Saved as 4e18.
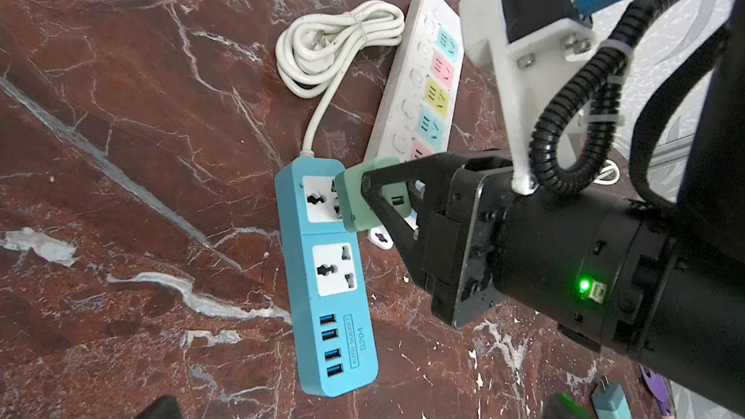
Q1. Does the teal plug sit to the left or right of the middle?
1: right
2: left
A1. 1

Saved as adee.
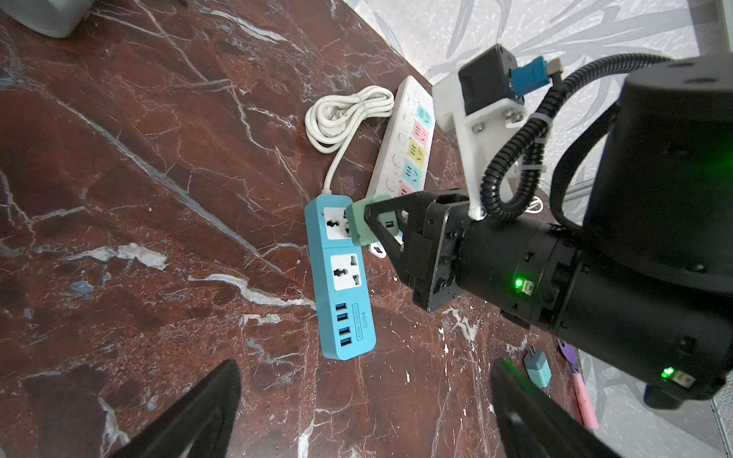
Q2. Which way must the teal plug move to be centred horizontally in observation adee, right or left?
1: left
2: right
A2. 1

